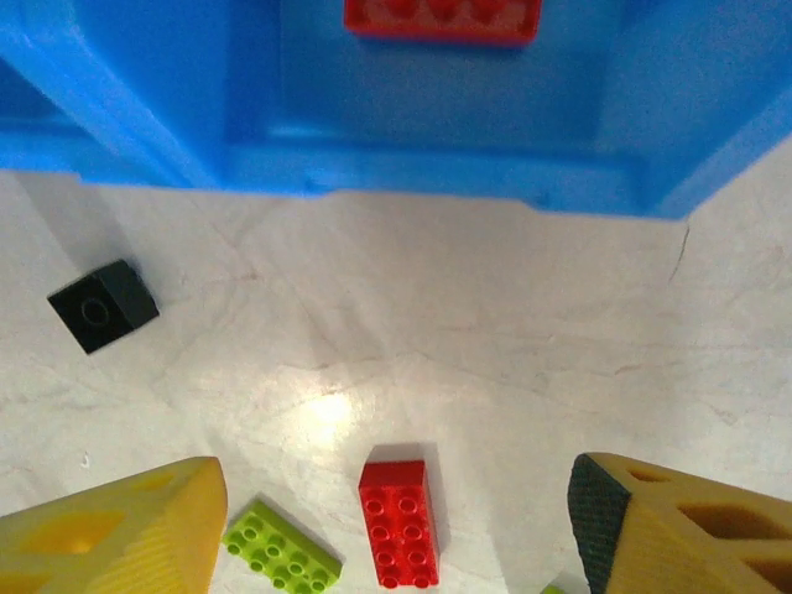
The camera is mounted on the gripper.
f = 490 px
<question>Suppose something hits the red lego located at (394, 488) on the side opposite the black cube located at (108, 303). Does the red lego located at (394, 488) move right or left in the image?
Options: right | left</question>
<answer>left</answer>
<question>Suppose the picture is mirrored left-to-right. Is the black cube located at (108, 303) then to the left or right of the red lego located at (394, 488)?
Options: right | left</question>
<answer>right</answer>
<question>Would the lime-green lego located at (276, 551) survive a crop that discards everything to the left of the gripper?
Options: no | yes</question>
<answer>no</answer>
<question>Sliding the lime-green lego located at (276, 551) straight sideways out of the frame, which way is the longer trip, left or right?
Options: right | left</question>
<answer>right</answer>
